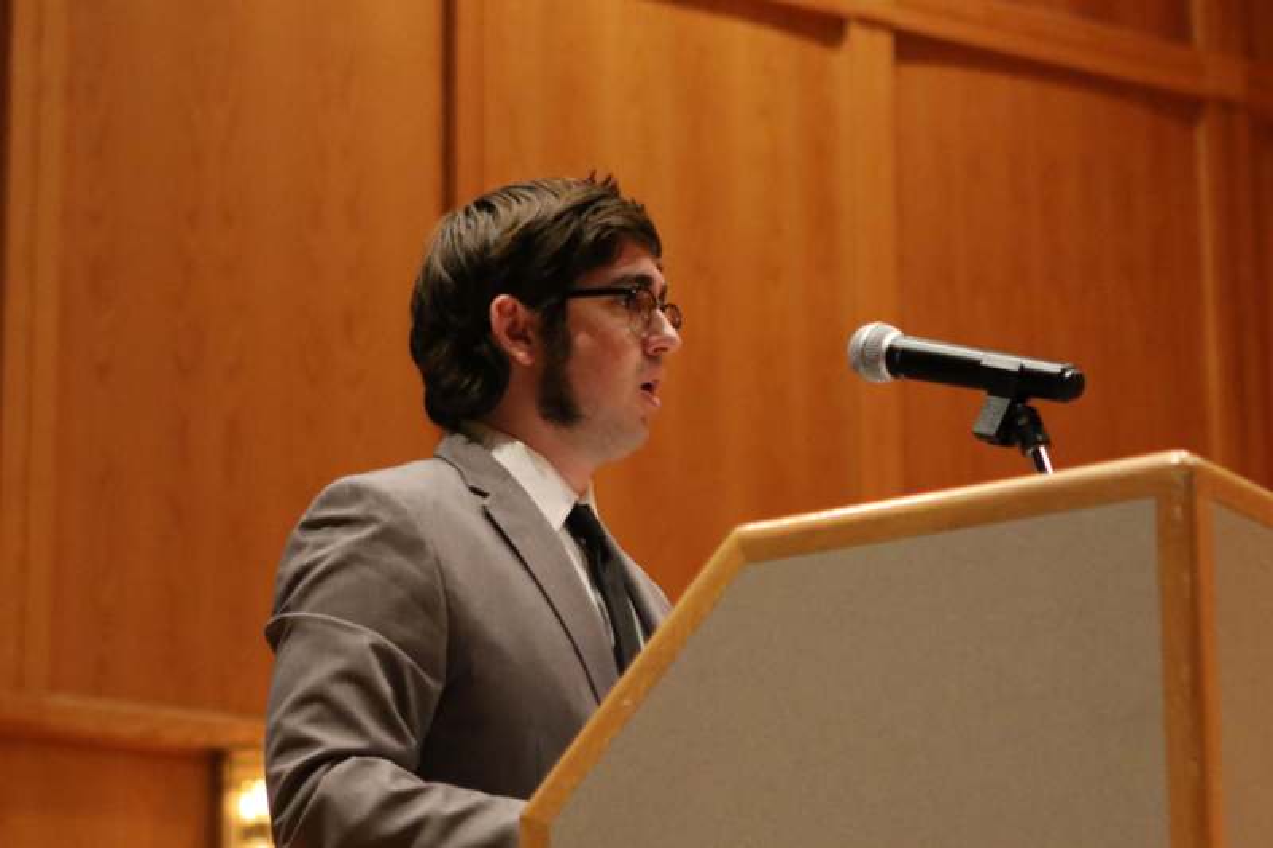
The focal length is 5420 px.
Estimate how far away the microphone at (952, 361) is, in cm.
422.5
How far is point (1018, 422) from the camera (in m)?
4.193
